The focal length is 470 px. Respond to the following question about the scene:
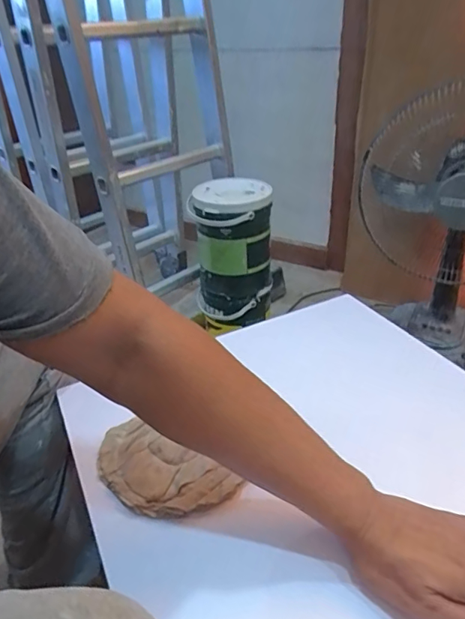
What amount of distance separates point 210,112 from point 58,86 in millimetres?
346

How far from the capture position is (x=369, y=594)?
1.223 ft

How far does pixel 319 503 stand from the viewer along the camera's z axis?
37.4 centimetres

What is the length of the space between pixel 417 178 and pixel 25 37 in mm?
821

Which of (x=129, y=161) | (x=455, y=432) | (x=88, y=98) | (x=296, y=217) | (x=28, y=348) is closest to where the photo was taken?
(x=28, y=348)

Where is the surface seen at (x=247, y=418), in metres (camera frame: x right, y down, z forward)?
(0.012, 0.083, 0.357)

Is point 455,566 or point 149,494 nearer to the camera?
point 455,566

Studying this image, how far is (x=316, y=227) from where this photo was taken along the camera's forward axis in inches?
58.92

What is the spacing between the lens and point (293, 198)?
1499mm

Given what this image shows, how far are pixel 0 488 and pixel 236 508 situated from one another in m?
0.36

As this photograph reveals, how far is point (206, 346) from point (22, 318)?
132 millimetres

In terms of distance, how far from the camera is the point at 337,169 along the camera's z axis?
1.46 meters

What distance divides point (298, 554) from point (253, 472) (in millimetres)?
97

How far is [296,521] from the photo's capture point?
1.441 ft

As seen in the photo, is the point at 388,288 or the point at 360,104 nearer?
the point at 360,104

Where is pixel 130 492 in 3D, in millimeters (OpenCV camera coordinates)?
(-100, 181, 464)

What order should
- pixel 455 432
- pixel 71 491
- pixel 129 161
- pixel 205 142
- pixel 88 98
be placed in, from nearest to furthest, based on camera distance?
pixel 455 432, pixel 71 491, pixel 88 98, pixel 205 142, pixel 129 161

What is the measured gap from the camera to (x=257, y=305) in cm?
110.7

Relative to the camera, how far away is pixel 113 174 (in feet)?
3.07

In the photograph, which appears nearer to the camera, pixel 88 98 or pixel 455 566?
pixel 455 566

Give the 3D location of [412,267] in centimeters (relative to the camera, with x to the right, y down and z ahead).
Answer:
(40.2, -9.3, 105.0)

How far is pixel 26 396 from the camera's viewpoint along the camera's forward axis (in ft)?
1.92

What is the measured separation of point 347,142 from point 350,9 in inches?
14.10
